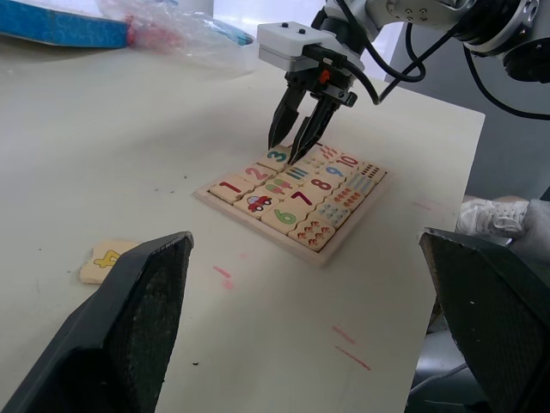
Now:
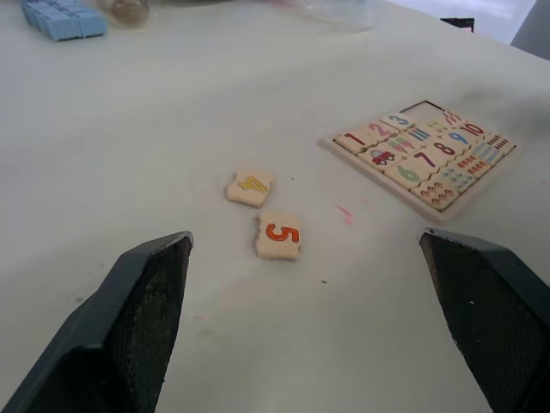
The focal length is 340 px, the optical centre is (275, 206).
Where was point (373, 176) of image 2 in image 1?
[250, 225]
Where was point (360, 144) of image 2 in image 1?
[236, 192]
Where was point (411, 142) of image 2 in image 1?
[288, 182]
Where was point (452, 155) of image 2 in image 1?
[329, 190]
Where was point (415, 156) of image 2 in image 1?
[292, 196]
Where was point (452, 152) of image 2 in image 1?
[329, 187]
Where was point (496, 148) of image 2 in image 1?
[369, 177]
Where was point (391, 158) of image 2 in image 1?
[268, 203]
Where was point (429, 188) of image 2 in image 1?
[306, 228]
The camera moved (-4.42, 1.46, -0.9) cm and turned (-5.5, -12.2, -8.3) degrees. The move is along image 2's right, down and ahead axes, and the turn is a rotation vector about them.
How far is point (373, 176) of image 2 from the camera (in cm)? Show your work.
Same point in image 1: (250, 225)
Lens distortion: small
Corrected for the turn = (250, 225) rotated by (5.5, 12.2, 8.3) degrees = (322, 194)
Disparity in x = 322 - 373 = -51 px
Pixels from centre = 322 - 275 = 47 px
Depth = (focal length * move right - pixels from centre * move ahead) / disparity = (340 * (-4.42) - 47 * (-0.9)) / (-51) = (-1502.8 - (-42.3)) / (-51) = -1460.5 / (-51) = 28.6 cm
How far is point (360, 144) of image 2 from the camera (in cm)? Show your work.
Same point in image 1: (236, 192)
Lens distortion: small
Corrected for the turn = (236, 192) rotated by (5.5, 12.2, 8.3) degrees = (313, 159)
Disparity in x = 313 - 360 = -47 px
Pixels from centre = 313 - 275 = 38 px
Depth = (focal length * move right - pixels from centre * move ahead) / disparity = (340 * (-4.42) - 38 * (-0.9)) / (-47) = (-1502.8 - (-34.2)) / (-47) = -1468.6 / (-47) = 31.2 cm
